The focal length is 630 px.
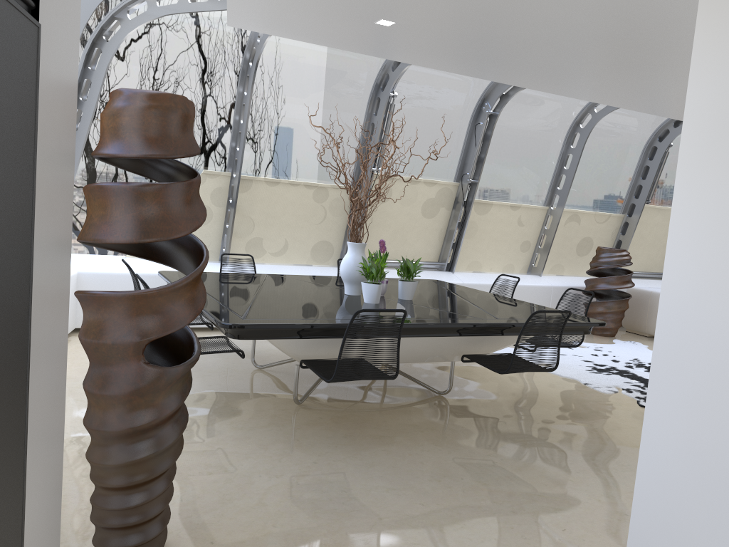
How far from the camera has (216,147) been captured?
270 inches

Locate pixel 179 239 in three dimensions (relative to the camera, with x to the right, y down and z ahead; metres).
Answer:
(-0.78, -0.14, 2.66)

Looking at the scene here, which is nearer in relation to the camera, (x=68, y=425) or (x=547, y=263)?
(x=68, y=425)

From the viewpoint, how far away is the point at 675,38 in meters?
4.62

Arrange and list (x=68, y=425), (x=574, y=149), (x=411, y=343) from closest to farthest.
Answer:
(x=68, y=425), (x=411, y=343), (x=574, y=149)

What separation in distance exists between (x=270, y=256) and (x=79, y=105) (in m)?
2.63

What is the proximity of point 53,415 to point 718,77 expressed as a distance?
2395 millimetres

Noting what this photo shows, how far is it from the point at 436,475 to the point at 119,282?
4.18 m

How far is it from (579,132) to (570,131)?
12cm

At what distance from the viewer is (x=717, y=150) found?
217cm

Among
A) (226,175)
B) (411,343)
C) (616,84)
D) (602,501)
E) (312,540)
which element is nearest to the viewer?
(312,540)

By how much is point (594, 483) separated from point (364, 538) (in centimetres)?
158

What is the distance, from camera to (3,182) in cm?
122

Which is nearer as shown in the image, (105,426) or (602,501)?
(105,426)

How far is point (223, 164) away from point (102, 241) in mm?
4900

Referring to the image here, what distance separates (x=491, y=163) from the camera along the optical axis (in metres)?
8.42

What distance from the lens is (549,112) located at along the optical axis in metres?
8.37

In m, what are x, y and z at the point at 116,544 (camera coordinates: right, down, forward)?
(-0.96, 1.05, 2.44)

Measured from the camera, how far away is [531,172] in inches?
344

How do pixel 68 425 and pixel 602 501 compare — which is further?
pixel 68 425

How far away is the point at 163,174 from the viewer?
262 centimetres

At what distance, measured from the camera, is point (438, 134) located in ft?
26.0

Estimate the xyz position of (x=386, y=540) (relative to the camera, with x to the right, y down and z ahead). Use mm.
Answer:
(97, 1197, 2827)
